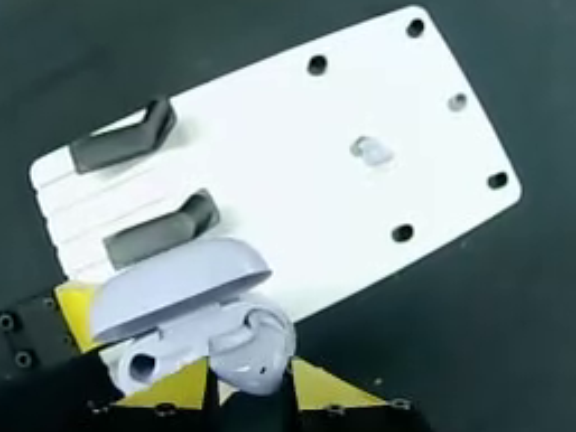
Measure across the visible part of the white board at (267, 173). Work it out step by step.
True span ~ 15.8 cm
Edge pixels: (224, 76), (327, 305)
Span in the image = sqrt((327 - 224)**2 + (305 - 76)**2) = 251 px
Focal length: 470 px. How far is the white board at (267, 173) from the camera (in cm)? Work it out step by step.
Depth = focal length * true span / span in the image = 470 * 15.8 / 251 = 29.6 cm
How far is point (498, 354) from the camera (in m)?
0.281
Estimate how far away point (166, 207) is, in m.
0.285
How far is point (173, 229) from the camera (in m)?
0.255
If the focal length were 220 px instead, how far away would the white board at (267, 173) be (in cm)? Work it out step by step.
Depth = focal length * true span / span in the image = 220 * 15.8 / 251 = 13.8 cm
